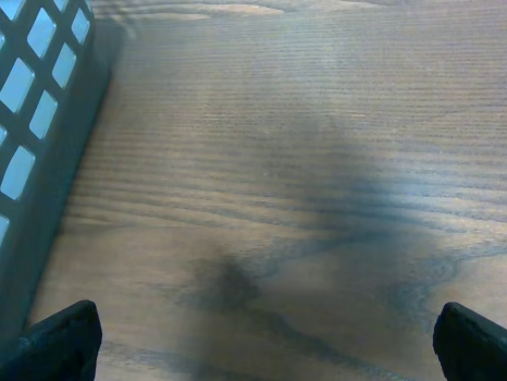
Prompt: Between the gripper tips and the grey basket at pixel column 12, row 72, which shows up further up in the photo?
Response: the grey basket at pixel column 12, row 72

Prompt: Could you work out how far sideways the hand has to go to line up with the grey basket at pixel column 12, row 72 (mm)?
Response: left by 117 mm

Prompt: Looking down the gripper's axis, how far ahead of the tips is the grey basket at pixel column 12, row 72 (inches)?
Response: ~4.0 in

